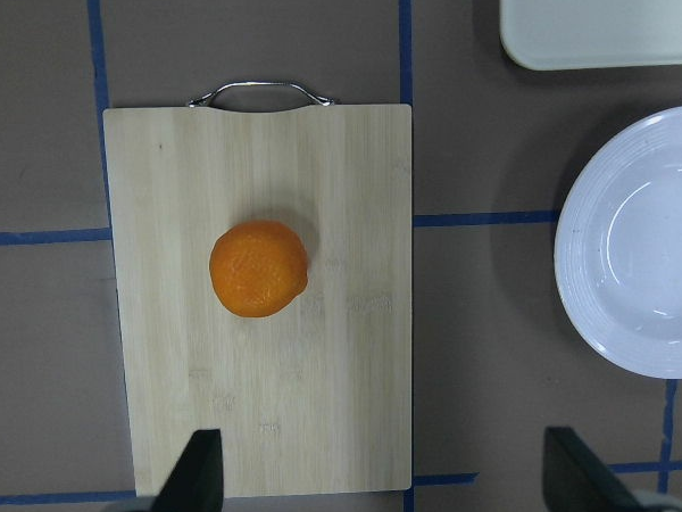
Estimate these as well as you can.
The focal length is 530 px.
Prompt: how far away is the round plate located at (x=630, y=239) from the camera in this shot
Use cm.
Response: Maybe 44.7 cm.

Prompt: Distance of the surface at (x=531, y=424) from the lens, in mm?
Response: Around 480 mm.

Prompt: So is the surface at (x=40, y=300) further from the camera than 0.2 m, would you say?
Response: yep

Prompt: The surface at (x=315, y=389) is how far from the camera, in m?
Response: Maybe 0.455 m.

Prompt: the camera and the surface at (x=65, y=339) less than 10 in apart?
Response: nope

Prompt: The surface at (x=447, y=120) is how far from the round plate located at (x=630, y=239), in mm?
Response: 188 mm or so.

